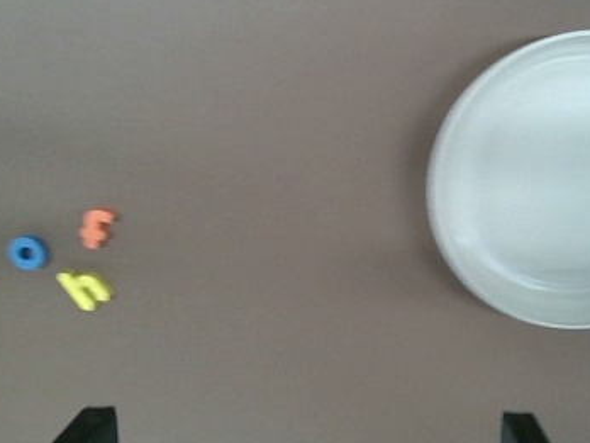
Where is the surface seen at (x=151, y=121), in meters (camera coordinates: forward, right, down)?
(0.460, -0.098, -0.069)

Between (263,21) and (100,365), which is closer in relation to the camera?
(263,21)

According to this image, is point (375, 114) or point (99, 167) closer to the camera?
point (375, 114)

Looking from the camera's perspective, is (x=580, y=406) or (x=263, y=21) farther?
(x=580, y=406)

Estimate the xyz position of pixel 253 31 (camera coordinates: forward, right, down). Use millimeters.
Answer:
(429, -27, -125)

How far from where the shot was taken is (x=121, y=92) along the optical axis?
45.6 cm

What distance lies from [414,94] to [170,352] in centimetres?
26.7

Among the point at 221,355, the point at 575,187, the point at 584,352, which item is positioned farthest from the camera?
the point at 221,355

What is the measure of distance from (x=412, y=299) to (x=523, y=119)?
5.90 inches

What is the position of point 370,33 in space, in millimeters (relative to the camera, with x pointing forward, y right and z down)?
(418, 49, -122)

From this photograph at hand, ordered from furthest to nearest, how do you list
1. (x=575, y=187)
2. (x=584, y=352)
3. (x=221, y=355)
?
1. (x=221, y=355)
2. (x=584, y=352)
3. (x=575, y=187)

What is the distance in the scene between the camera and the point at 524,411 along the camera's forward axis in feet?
1.597

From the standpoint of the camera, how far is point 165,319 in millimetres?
508

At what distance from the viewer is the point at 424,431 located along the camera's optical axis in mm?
505

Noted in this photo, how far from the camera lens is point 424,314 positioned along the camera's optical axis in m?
0.475

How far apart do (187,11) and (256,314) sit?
0.723 ft

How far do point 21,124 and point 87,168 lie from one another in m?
0.054

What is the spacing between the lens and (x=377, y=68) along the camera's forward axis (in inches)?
16.71

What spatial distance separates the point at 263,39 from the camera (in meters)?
0.430

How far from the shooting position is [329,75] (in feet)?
1.413

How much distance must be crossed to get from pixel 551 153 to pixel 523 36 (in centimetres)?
7.9

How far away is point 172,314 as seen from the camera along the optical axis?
505 millimetres

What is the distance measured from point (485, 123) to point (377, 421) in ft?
0.802
